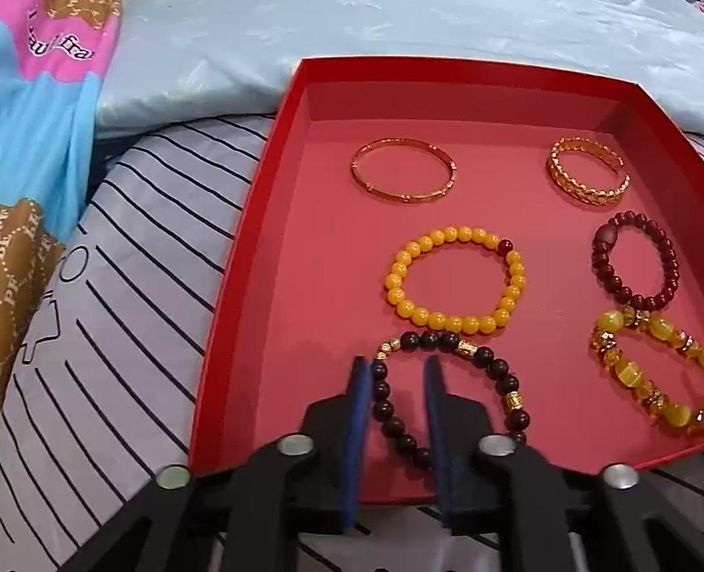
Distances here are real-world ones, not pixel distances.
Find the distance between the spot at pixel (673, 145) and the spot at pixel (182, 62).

35.6 cm

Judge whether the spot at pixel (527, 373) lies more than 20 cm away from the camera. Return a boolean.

false

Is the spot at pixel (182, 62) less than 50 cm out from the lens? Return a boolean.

true

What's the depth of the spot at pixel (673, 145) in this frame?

18.4 cm

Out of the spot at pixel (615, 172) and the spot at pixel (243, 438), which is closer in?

the spot at pixel (243, 438)

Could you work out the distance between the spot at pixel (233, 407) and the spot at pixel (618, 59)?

39.4 cm

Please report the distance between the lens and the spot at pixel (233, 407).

13.2 cm

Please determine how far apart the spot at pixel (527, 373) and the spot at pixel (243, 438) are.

11.5 cm

